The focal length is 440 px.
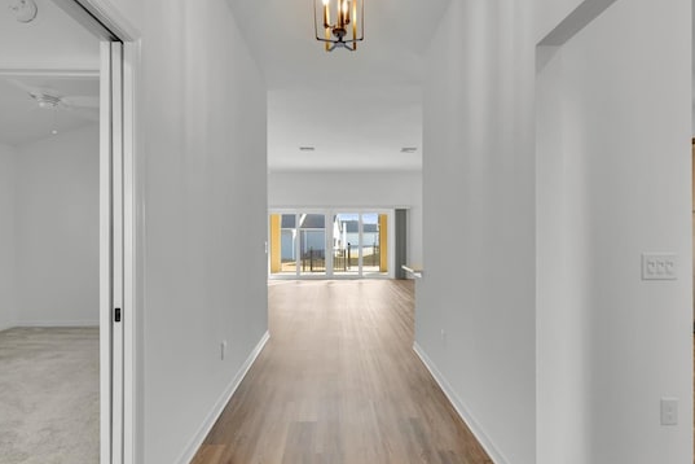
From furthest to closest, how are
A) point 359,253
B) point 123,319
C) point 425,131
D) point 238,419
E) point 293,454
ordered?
point 359,253
point 425,131
point 238,419
point 293,454
point 123,319

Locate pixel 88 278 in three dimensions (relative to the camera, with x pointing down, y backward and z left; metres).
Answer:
(0.62, -5.95, 3.50)

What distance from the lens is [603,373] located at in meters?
2.08

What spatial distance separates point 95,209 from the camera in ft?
19.6

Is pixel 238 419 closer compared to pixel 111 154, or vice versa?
pixel 111 154

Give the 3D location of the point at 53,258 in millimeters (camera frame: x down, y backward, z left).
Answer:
(348, -5791, 3861)

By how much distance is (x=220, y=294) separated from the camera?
121 inches

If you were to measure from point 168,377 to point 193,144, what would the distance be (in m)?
1.28

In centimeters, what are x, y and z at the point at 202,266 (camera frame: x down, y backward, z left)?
(21, -269, 88)

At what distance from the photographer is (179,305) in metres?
2.31

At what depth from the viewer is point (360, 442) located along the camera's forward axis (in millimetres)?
2621

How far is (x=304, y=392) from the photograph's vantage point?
3.47 m

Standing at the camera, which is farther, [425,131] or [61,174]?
[61,174]

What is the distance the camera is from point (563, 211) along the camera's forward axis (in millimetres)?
2049

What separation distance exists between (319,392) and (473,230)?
177 cm

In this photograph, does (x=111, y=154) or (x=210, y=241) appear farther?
(x=210, y=241)

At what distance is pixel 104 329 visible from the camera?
6.03 feet

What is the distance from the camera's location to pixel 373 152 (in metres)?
9.02

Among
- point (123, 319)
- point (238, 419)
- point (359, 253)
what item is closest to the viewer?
point (123, 319)

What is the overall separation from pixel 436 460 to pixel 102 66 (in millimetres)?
2517

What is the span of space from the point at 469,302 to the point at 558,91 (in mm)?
1403

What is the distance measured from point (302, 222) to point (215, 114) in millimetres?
8981

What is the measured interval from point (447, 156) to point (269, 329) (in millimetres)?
3524
